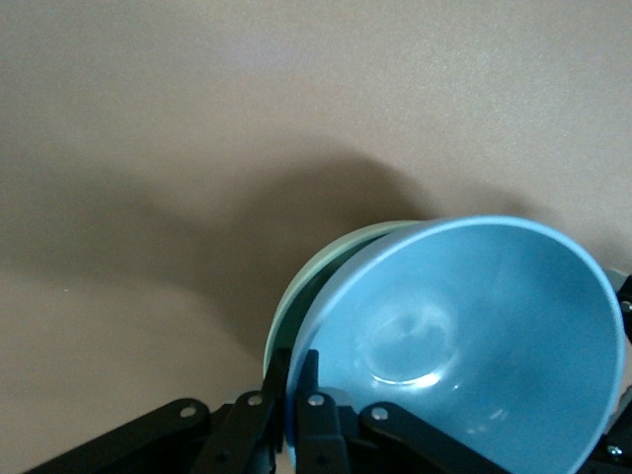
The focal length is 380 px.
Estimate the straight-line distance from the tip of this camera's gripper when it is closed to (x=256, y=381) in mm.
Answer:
98

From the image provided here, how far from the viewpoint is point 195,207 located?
196 mm

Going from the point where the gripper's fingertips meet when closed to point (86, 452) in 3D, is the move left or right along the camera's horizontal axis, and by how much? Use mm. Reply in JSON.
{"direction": "left", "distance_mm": 47}

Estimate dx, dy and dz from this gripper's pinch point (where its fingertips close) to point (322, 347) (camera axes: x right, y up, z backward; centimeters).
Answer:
(1.2, 1.3, -1.3)

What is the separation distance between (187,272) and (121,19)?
12.2 cm

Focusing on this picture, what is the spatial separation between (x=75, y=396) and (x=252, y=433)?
0.208 metres

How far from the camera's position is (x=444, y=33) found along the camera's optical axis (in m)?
0.172

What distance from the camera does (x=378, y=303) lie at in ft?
0.617

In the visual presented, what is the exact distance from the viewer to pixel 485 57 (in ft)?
0.585

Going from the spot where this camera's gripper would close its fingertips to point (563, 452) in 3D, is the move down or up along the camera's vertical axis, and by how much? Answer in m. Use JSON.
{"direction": "down", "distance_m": 0.027}

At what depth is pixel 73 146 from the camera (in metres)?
0.177

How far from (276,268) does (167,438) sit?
123mm

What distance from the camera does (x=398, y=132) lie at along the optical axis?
0.190m

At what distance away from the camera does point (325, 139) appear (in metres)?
0.188

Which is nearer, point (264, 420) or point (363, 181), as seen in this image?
point (264, 420)

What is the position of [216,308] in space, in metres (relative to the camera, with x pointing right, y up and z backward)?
(-0.060, -0.039, -0.224)

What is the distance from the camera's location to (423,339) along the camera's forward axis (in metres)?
0.200

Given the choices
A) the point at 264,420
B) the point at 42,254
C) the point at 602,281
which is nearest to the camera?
the point at 264,420

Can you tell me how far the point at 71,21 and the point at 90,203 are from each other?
0.080 meters

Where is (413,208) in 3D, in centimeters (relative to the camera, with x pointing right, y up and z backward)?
(5.1, 1.8, -20.7)

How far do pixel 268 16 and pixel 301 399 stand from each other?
15.3 centimetres

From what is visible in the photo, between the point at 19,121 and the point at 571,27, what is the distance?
0.256 m

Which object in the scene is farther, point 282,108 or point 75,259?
point 75,259

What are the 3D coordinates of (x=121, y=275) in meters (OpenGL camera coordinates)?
(-0.108, -0.018, -0.208)

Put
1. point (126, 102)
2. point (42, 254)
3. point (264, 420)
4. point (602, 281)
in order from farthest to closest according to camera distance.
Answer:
point (42, 254)
point (126, 102)
point (602, 281)
point (264, 420)

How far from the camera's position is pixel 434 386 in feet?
0.666

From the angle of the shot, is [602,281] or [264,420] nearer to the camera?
[264,420]
